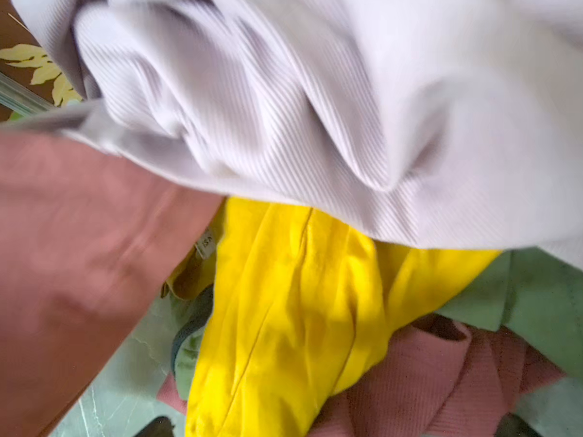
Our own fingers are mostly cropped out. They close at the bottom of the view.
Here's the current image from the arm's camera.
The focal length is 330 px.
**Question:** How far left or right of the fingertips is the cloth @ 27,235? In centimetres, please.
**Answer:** Something like 11.8 centimetres left.

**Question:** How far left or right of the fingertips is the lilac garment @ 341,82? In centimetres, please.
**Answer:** Something like 0.4 centimetres right.

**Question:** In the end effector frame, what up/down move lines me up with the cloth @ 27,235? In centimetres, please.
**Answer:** That's 3.4 centimetres up, gripper frame.

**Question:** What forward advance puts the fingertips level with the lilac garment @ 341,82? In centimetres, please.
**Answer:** Around 3.9 centimetres to go.

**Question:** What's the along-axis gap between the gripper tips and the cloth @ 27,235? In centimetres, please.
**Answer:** I'd say 5.6 centimetres.

